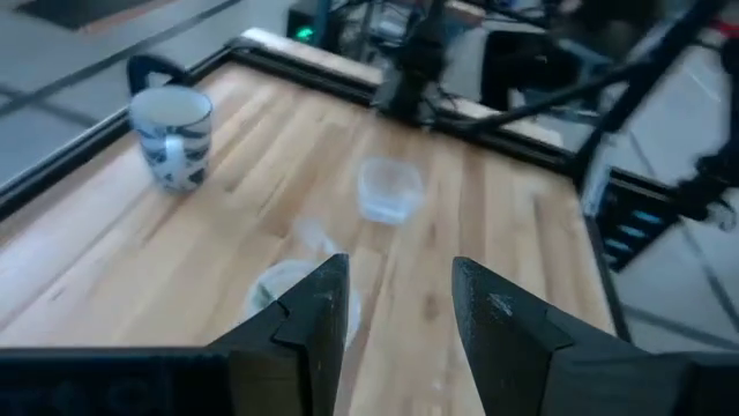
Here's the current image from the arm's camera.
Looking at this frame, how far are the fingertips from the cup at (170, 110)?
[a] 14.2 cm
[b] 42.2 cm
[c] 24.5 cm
b
